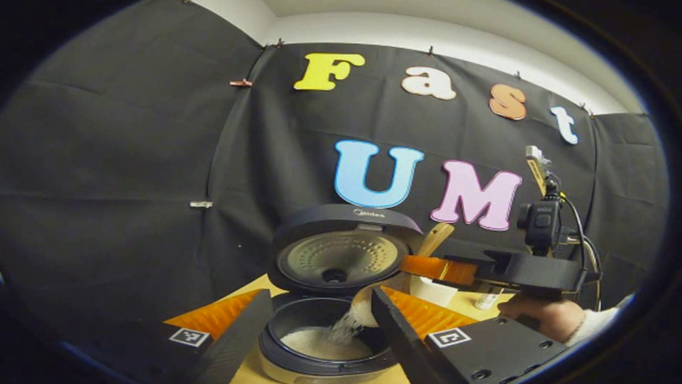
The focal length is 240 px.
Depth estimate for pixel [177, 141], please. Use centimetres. I'd say 72.3 cm.
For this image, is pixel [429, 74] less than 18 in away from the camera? No.
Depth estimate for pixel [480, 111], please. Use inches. Around 30.9 in.
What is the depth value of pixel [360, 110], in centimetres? Somewhere near 86.7 cm.
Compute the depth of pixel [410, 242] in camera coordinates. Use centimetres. That's 32.1 cm.
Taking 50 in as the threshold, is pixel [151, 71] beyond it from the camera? No.
